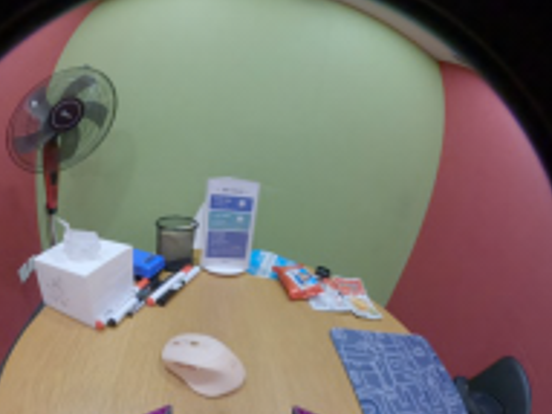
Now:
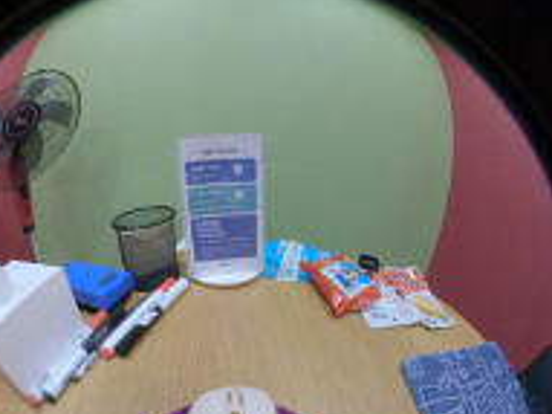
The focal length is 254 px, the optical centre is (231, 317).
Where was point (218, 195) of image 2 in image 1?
[227, 218]
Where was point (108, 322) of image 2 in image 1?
[151, 285]
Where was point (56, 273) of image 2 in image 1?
[129, 249]
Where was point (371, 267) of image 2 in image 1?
[323, 275]
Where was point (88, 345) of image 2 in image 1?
[139, 296]
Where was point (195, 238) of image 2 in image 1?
[209, 242]
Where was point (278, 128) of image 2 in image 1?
[275, 155]
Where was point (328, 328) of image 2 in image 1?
[284, 305]
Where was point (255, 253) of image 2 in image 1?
[244, 257]
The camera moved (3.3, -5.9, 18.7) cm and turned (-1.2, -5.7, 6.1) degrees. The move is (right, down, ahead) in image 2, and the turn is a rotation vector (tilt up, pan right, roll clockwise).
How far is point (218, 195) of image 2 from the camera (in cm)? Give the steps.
Same point in image 1: (227, 218)
Lens distortion: too large to triangulate
Depth by eye ≈ 28.5 cm
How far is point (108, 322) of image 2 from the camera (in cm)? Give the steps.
Same point in image 1: (151, 285)
Lens distortion: too large to triangulate
Depth by eye ≈ 26.6 cm
